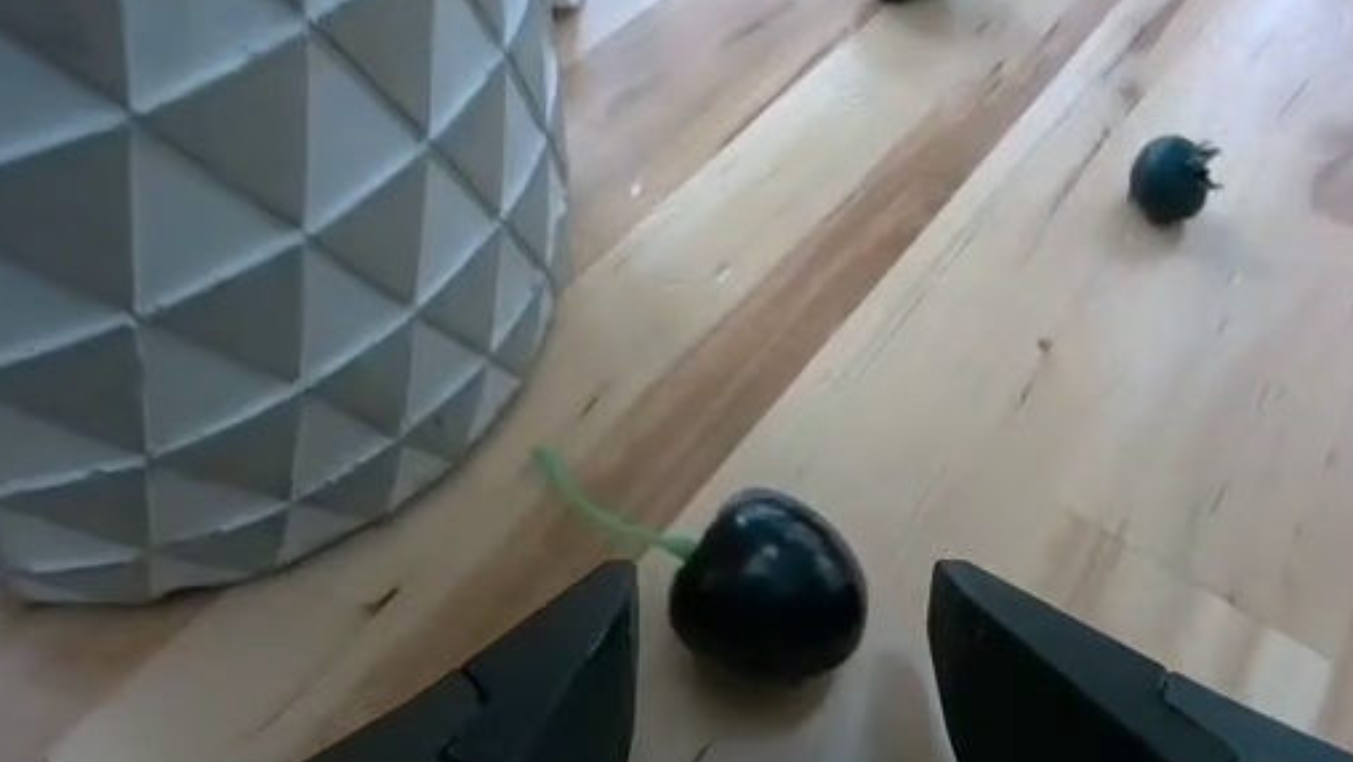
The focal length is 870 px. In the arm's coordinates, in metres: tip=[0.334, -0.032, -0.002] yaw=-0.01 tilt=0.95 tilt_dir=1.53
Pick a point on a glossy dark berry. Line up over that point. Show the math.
Glossy dark berry: at (765, 592)
Spot straight below the gripper: (801, 605)
Offset right in the picture ~ -0.005 m
Offset up in the picture ~ 0.000 m
Picture right, in the arm's axes = (cos(yaw), sin(yaw)) = (cos(-0.01), sin(-0.01)) = (1.000, -0.010)
Picture up, in the arm's axes = (-sin(yaw), cos(yaw)) = (0.010, 1.000)
Move = offset right * picture right + offset up * picture up = -0.005 * (1.000, -0.010) + 0.000 * (0.010, 1.000) = (-0.005, 0.000) m
New position = tip + move = (0.334, -0.032) + (-0.005, 0.000) = (0.329, -0.032) m
Length of the move = sqrt((-0.005)**2 + 0.000**2) = 0.005 m
Lined up before the move (within 0.02 m)? 0.005 < 0.02, so yes
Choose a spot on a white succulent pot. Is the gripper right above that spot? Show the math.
White succulent pot: at (217, 206)
Spot straight below the gripper: (801, 605)
Offset right in the picture ~ -0.057 m
Offset up in the picture ~ 0.016 m
Picture right, in the arm's axes = (cos(yaw), sin(yaw)) = (cos(-0.01), sin(-0.01)) = (1.000, -0.010)
Picture up, in the arm's axes = (-sin(yaw), cos(yaw)) = (0.010, 1.000)
Move = offset right * picture right + offset up * picture up = -0.057 * (1.000, -0.010) + 0.016 * (0.010, 1.000) = (-0.057, 0.017) m
New position = tip + move = (0.334, -0.032) + (-0.057, 0.017) = (0.277, -0.015) m
Length of the move = sqrt((-0.057)**2 + 0.017**2) = 0.059 m
Lined up (within 0.02 m)? 0.059 >= 0.02, so no
